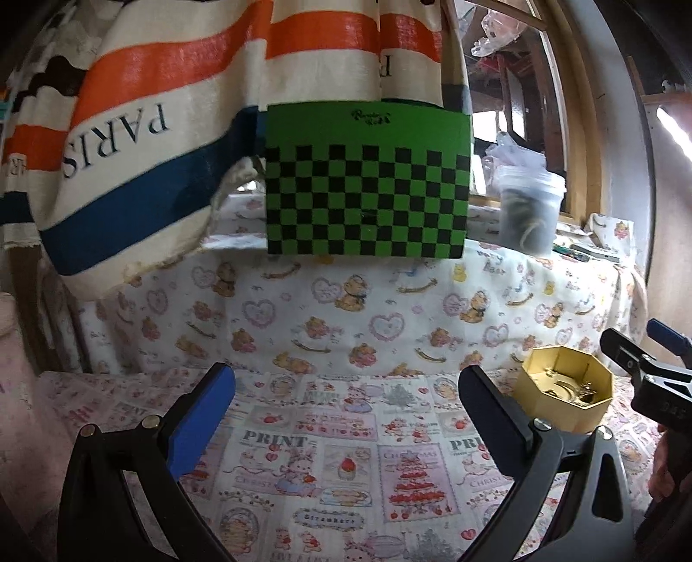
### What depth does the camera see pixel 379,262 at?
[A] 13.1cm
[B] 45.1cm
[C] 24.3cm
[C]

### Depth reading at pixel 531,114?
[A] 23.3cm
[B] 64.9cm
[C] 38.9cm
[D] 14.0cm
[B]

### What distance separates pixel 552,393 from the camera?
[A] 39.3cm
[B] 71.8cm
[C] 21.5cm
[C]

### Estimate depth: pixel 338,176.
[A] 9.9cm
[B] 19.6cm
[B]

### Quick check: how far is pixel 337,239 from pixel 379,262?
[A] 4.9cm
[B] 8.6cm
[C] 14.9cm
[A]

### From pixel 531,114, how far is pixel 338,176?
[A] 205.4cm
[B] 50.4cm
[C] 25.0cm
[D] 101.7cm
[D]

### camera to pixel 191,438 longer than camera to pixel 480,489?
[A] Yes
[B] No
[B]

### So how far away from us is pixel 337,239 in this picture?
[A] 15.2cm
[B] 21.6cm
[B]

